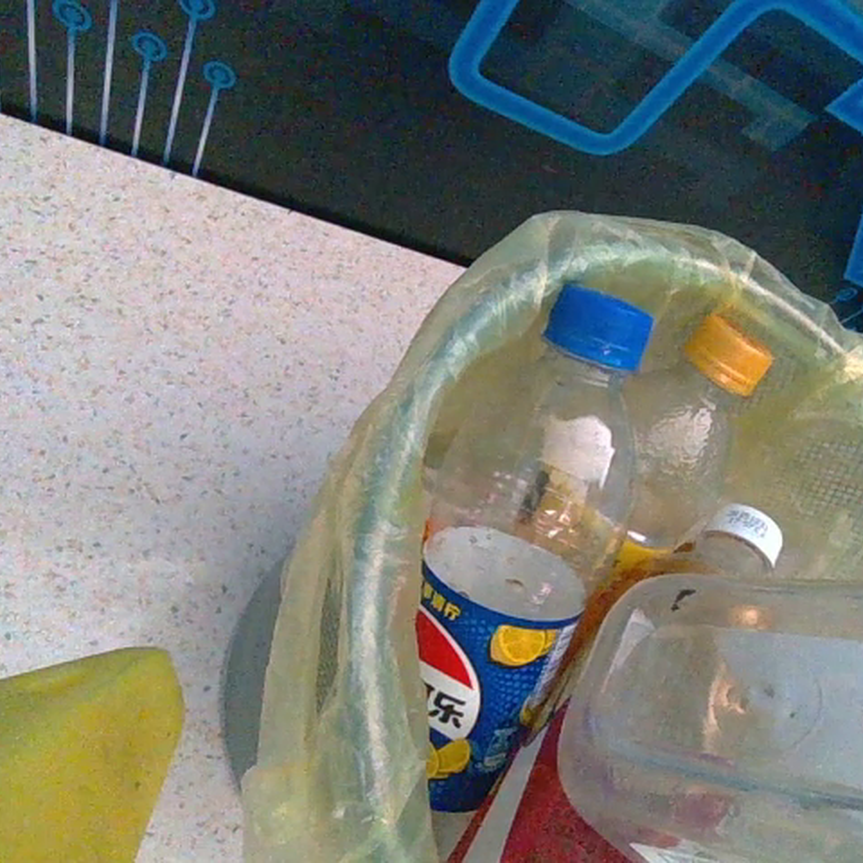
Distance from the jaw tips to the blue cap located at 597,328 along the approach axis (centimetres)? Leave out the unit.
12.8
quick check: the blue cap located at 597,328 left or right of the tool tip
right
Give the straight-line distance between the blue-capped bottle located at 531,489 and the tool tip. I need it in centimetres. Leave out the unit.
12.5
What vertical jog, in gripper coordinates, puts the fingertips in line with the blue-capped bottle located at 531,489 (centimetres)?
down by 4.2
